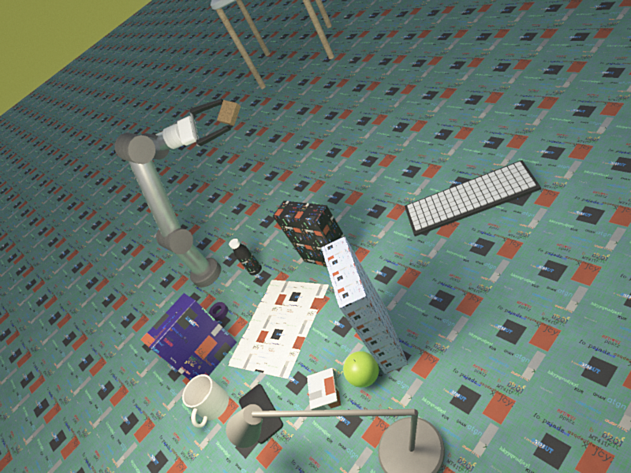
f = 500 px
Estimate the distance from the camera to the bottle seen at (x=245, y=257). (Unit: metres) Tell me briefly. Answer: Roughly 1.56 meters from the viewpoint.
Estimate the distance from the camera to the point at (x=199, y=396). (Unit: metres) Tell me briefly. Answer: Roughly 1.34 meters from the viewpoint.
Estimate the distance from the camera to the box seen at (x=363, y=306). (Unit: metres) Tell me briefly. Answer: Roughly 1.01 meters from the viewpoint.
Estimate the distance from the camera to the keyboard seen at (x=471, y=197). (Unit: metres) Tell me briefly. Answer: Roughly 1.42 meters from the viewpoint.
Estimate the distance from the camera to the point at (x=60, y=300). (Unit: metres) Tell me briefly. Answer: Roughly 2.02 meters from the viewpoint.
